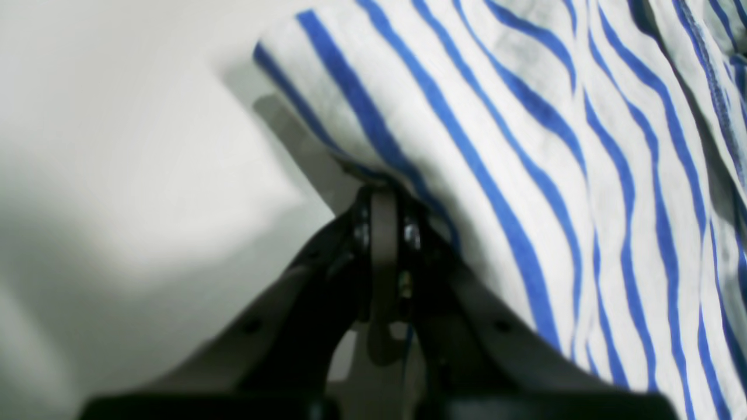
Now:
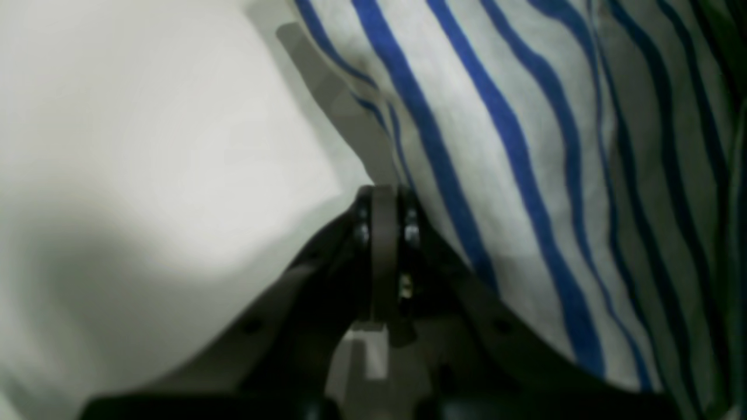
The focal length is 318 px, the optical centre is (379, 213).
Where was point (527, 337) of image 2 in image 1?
on the gripper
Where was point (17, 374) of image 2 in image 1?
out of view
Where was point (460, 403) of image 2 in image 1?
on the gripper
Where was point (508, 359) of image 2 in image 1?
on the gripper
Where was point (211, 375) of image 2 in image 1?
on the gripper
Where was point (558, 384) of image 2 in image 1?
on the gripper
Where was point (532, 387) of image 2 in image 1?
on the gripper
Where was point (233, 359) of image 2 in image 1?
on the gripper
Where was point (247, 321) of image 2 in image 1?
on the gripper
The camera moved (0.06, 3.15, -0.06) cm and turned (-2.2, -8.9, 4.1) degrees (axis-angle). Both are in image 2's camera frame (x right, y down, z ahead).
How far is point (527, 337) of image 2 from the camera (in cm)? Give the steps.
In image 1: it moves with the camera, so can't triangulate
Estimated depth ≈ 6.1 cm
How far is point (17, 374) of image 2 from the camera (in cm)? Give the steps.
In image 1: out of view, so can't triangulate
Estimated depth ≈ 10.6 cm
